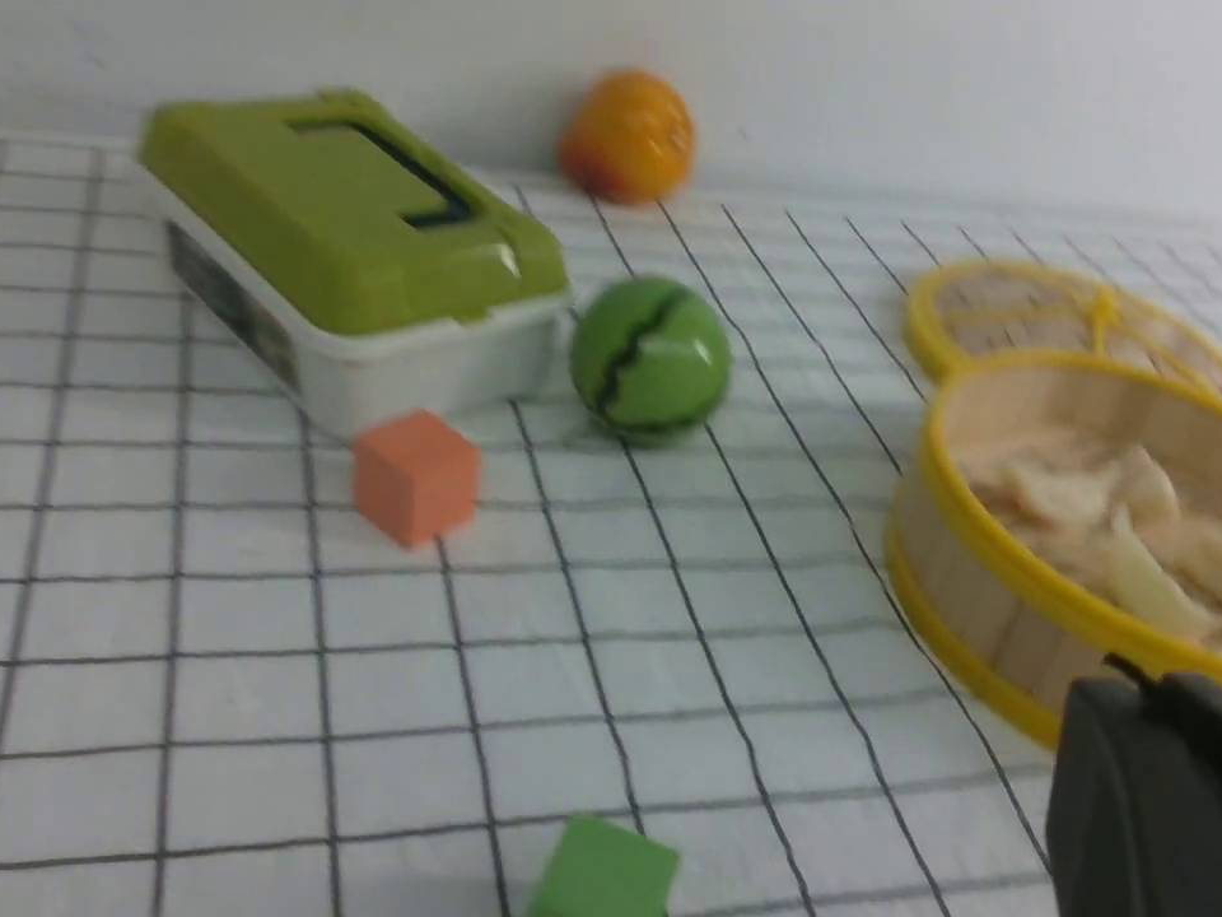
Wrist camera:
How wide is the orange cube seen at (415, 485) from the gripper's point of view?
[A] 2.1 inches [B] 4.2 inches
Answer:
A
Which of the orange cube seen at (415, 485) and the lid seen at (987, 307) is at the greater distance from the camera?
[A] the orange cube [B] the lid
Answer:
B
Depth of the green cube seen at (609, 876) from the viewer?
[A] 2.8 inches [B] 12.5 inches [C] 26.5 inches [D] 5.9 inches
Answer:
B
